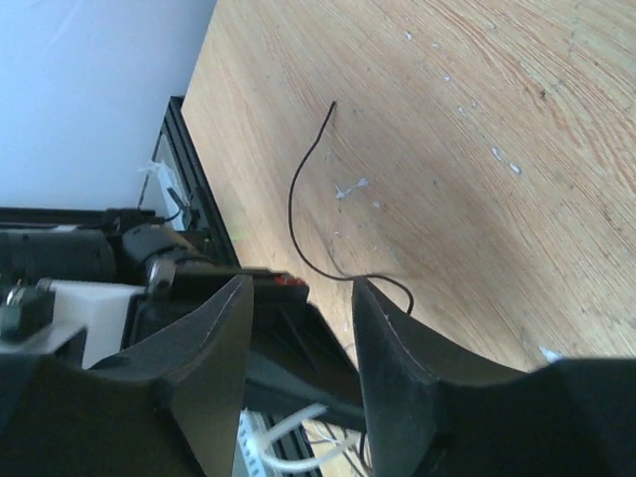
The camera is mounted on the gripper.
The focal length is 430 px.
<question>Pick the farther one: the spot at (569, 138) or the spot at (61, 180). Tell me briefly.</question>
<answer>The spot at (61, 180), I'd say.</answer>
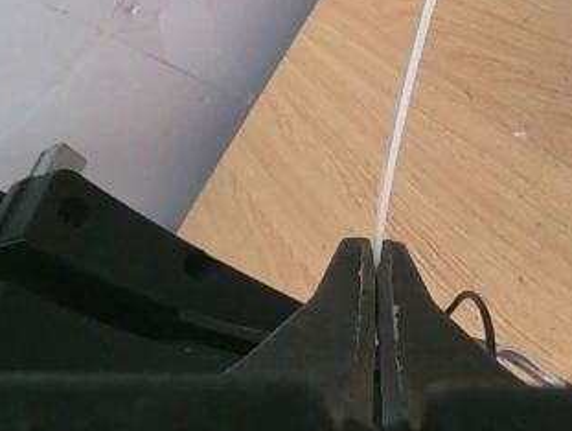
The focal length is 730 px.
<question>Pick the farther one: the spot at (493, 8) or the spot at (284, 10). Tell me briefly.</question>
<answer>The spot at (284, 10), I'd say.</answer>
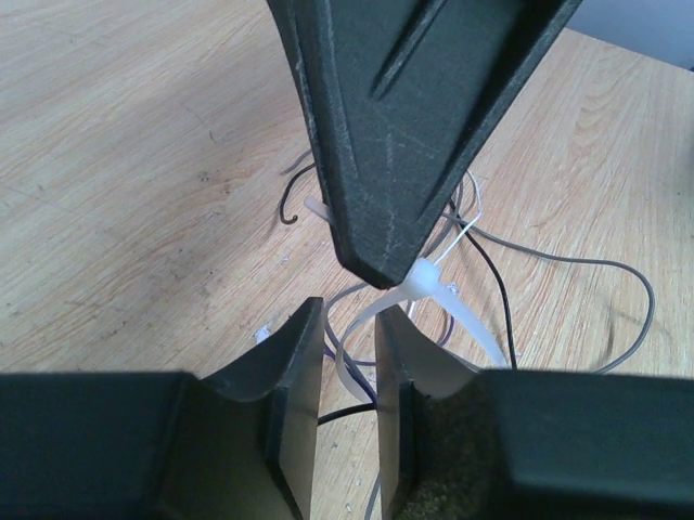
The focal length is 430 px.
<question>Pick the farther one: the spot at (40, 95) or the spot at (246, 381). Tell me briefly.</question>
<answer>The spot at (40, 95), I'd say.</answer>
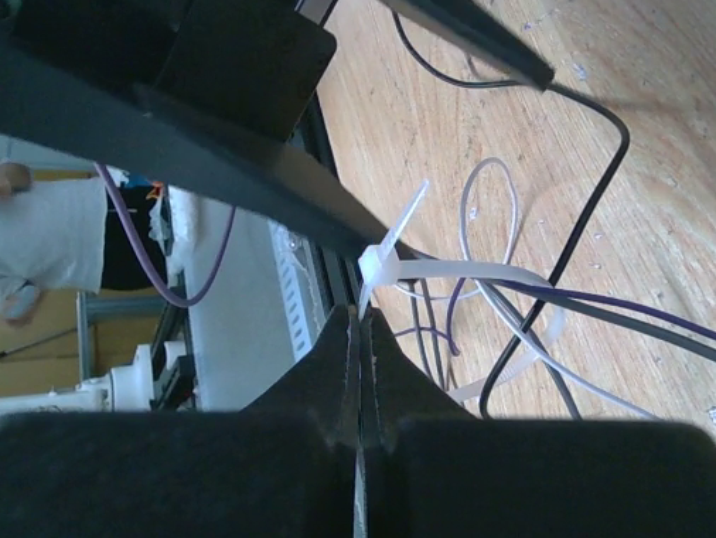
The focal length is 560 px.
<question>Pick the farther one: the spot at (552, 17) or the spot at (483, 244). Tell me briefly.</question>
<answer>The spot at (483, 244), I'd say.</answer>
